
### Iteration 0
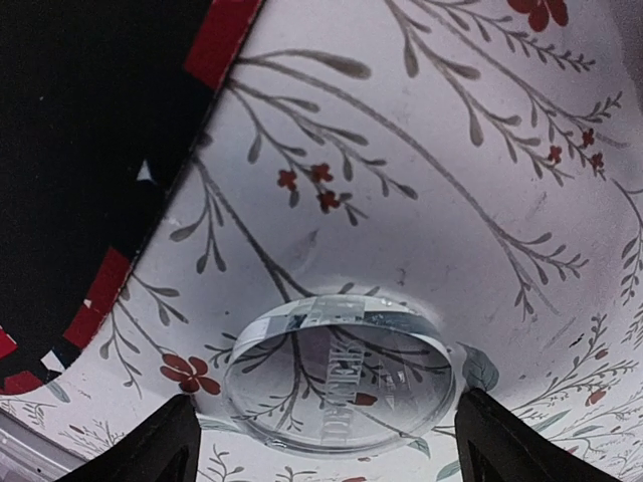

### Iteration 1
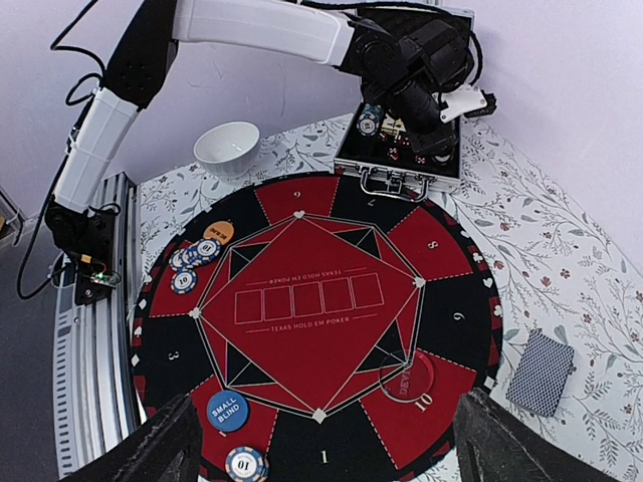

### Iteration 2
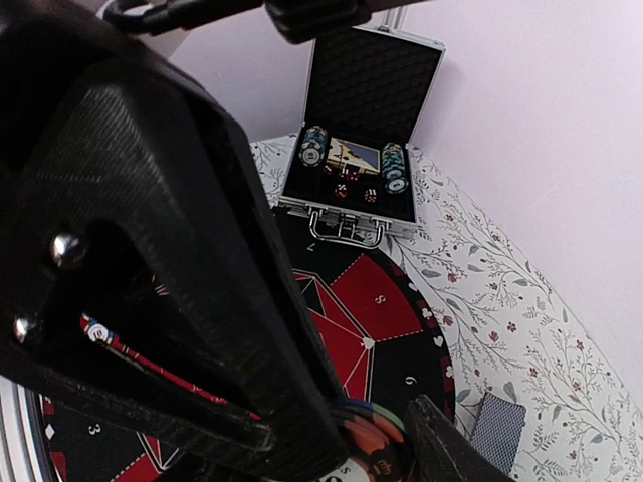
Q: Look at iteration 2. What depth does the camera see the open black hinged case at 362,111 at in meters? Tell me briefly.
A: I'd estimate 0.579 metres.
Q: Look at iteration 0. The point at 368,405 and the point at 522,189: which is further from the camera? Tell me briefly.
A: The point at 368,405 is more distant.
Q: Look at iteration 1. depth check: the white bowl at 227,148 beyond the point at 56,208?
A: yes
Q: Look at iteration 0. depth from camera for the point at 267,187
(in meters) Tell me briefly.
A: The camera is 0.062 metres from the point at 267,187.
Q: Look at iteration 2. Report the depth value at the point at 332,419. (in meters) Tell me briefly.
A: It's about 0.061 metres away.
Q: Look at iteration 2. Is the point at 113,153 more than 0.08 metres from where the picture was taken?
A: no
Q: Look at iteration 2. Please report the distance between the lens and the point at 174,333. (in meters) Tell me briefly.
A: 0.074 metres.
